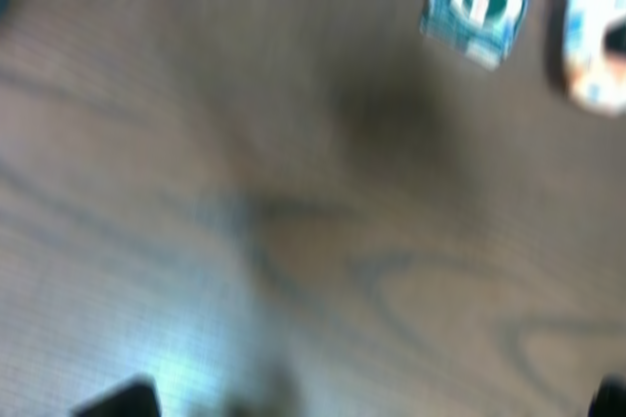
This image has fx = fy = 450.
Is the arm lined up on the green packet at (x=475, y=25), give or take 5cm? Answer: No.
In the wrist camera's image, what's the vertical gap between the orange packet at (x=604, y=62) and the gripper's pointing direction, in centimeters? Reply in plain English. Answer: 5.4cm up.
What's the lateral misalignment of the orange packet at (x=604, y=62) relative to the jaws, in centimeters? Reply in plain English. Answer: 15.0cm to the right, more or less.
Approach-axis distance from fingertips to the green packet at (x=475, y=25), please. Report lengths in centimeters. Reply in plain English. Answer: 25.5cm.
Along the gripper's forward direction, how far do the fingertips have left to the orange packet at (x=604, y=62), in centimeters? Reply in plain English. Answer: 23.7cm ahead.
